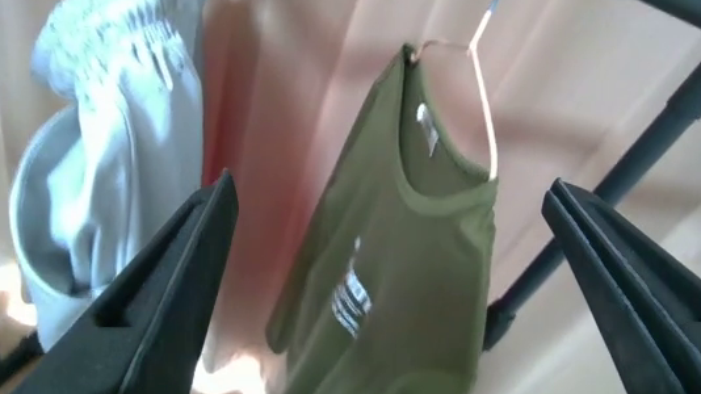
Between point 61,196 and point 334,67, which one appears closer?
point 61,196

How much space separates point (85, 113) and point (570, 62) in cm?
48.8

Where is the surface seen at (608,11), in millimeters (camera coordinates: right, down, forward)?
(274, -197, 451)

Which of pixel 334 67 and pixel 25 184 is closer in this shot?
pixel 25 184

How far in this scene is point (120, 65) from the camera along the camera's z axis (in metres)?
0.238

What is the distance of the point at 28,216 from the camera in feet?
0.772

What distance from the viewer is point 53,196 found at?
0.782 feet

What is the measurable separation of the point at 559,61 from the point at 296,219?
0.453m

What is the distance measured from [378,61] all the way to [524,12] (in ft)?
0.569

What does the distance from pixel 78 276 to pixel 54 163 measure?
0.064 meters

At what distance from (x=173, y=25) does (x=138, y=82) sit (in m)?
0.076

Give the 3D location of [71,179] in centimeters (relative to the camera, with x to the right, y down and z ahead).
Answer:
(-15.2, -0.9, 23.6)

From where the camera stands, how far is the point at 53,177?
240 mm

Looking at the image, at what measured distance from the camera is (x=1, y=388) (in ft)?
2.874

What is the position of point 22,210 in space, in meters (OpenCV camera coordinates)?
(-0.178, 0.008, 0.235)

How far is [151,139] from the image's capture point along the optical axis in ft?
0.772

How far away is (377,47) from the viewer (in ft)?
1.727

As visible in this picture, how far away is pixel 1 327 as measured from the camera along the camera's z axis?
93.4 centimetres

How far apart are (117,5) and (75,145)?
0.280 feet

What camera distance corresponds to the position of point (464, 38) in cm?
50.9
